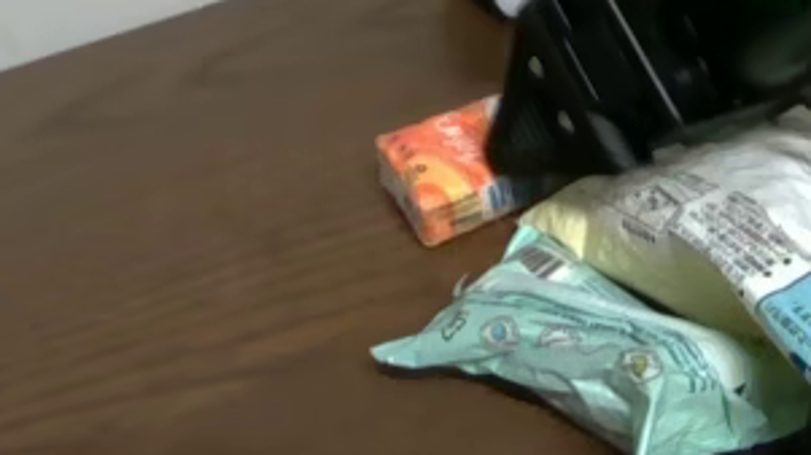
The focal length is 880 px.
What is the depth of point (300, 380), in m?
0.310
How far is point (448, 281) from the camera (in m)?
0.339
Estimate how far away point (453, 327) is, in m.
0.294
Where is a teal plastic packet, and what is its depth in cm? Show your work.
Pixel: (688, 394)
Opposite edges: (459, 296), (762, 443)
Span in the image = √((762 - 459)² + (443 - 296)²) = 337 px
Physical span ≈ 10.0 cm
Depth = focal length · physical span / span in the image = 880 · 10.0 / 337 = 26.1 cm
